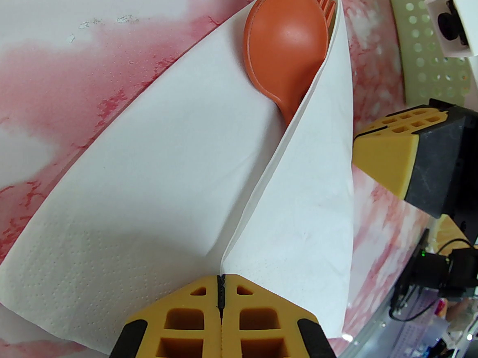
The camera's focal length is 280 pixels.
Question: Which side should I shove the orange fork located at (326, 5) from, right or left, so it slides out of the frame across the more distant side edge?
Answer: right

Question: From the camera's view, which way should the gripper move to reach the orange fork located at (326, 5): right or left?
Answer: right

